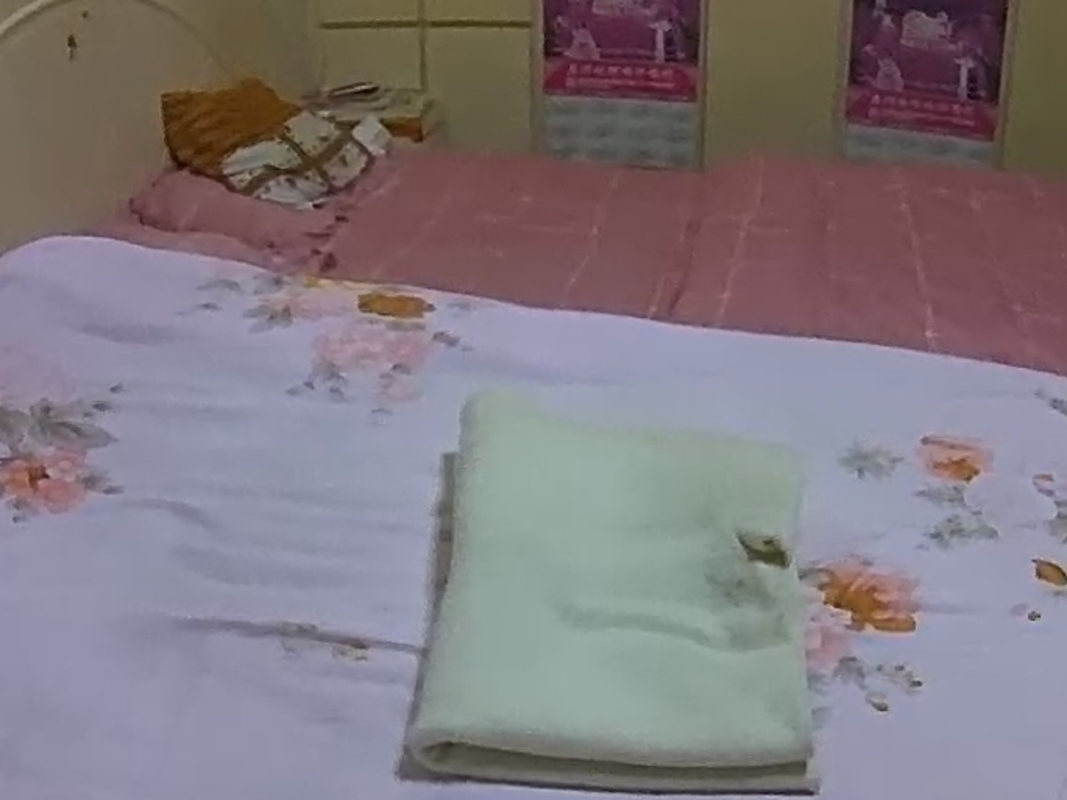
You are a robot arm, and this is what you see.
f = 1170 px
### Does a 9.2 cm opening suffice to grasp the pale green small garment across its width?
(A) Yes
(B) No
B

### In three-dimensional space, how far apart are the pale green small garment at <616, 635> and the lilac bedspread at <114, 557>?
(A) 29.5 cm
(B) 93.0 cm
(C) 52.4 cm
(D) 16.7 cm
A

